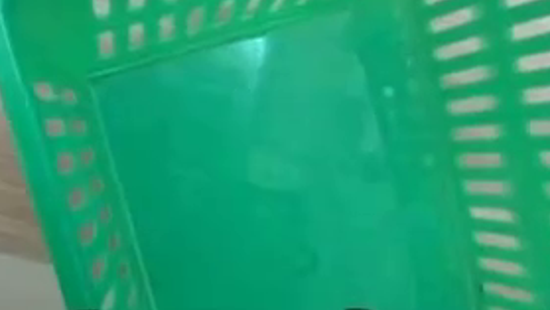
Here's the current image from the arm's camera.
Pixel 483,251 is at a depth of twenty centimetres.
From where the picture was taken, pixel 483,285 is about twenty centimetres away.
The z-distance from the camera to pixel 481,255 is twenty centimetres.
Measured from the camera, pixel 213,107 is eighteen centimetres away.
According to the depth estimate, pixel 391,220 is twenty centimetres from the camera.
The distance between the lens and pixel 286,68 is nineteen centimetres.
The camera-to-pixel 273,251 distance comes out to nineteen centimetres.
